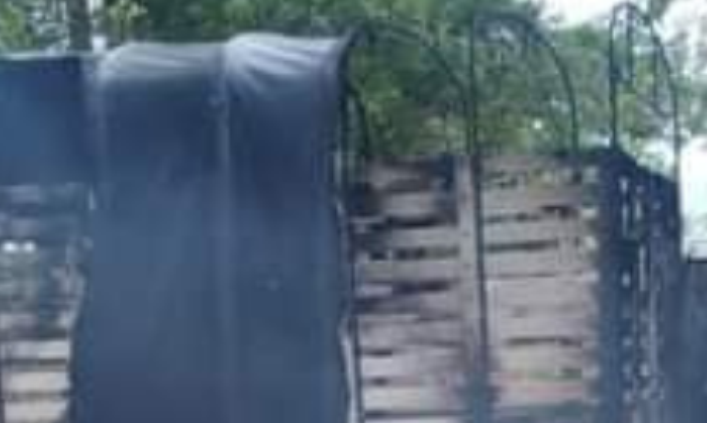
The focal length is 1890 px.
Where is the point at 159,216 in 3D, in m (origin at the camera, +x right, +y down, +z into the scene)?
(-0.88, 0.02, 8.57)

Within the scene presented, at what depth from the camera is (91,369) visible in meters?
8.59

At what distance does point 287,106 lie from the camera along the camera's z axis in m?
8.50

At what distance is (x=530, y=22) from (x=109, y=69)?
1.99 meters

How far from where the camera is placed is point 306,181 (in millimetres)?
8398

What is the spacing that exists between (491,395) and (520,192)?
2.91 ft

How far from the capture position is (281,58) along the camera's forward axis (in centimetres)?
862

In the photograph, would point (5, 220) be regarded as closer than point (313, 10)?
Yes

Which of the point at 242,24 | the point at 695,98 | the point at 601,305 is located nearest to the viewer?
the point at 601,305

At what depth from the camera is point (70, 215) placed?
865 centimetres

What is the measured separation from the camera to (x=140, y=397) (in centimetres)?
853

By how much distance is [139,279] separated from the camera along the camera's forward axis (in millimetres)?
8568

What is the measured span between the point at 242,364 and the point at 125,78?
1.44 metres

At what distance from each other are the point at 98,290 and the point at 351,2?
9.33 meters

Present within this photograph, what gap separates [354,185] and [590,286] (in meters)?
1.15

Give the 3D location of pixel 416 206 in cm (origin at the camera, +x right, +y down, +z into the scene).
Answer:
(28, -2, 827)

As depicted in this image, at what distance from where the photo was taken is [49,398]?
341 inches

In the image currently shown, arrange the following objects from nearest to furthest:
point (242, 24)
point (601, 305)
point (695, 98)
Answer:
point (601, 305), point (242, 24), point (695, 98)

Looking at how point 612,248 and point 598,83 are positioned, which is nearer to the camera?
point 612,248

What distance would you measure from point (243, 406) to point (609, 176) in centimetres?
192

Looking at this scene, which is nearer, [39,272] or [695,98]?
[39,272]

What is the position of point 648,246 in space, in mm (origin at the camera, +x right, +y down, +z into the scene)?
(1357, 161, 8678)

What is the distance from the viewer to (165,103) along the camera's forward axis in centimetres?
865
